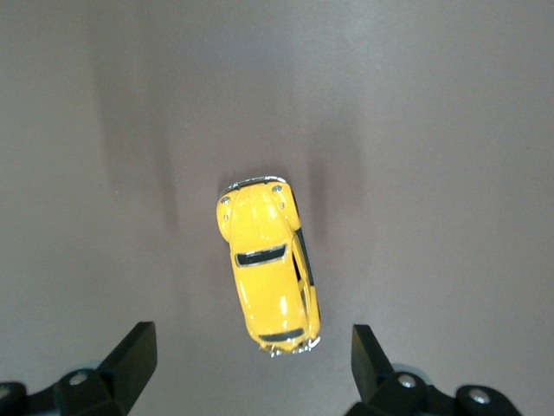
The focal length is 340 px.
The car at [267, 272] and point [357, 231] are 6.2 cm apart.
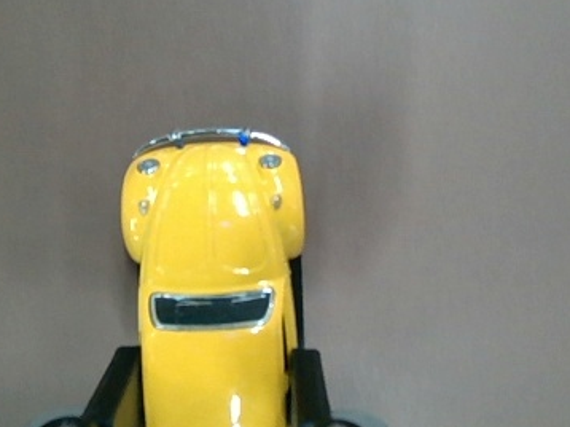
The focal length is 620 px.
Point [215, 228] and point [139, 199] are 2.2 cm apart.
